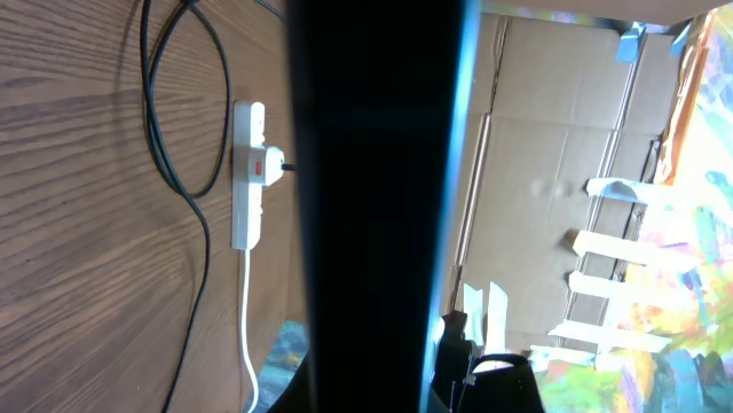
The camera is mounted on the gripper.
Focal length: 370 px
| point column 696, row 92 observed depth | 855 millimetres |
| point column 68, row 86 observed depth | 223 millimetres |
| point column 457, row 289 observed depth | 998 millimetres |
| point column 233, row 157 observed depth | 494 millimetres |
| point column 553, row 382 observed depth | 1057 millimetres |
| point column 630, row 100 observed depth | 864 millimetres |
